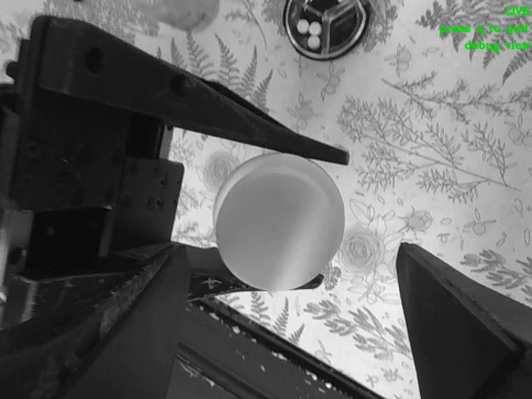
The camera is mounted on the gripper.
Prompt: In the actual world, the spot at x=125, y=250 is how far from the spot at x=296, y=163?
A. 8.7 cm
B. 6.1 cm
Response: A

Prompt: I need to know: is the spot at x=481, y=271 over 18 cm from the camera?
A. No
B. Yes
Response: B

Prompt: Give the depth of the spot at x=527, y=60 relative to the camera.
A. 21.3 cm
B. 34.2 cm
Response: B

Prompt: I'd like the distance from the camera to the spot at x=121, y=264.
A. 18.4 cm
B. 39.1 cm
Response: A

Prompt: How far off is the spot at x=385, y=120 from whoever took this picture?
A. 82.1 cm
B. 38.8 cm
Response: B

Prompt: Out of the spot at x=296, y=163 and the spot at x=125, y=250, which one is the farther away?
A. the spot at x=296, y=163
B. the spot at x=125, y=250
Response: B

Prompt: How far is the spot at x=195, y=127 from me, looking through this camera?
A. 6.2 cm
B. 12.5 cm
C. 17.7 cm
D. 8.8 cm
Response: C

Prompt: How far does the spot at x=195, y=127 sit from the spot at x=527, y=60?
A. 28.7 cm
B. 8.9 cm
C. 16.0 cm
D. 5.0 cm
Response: A

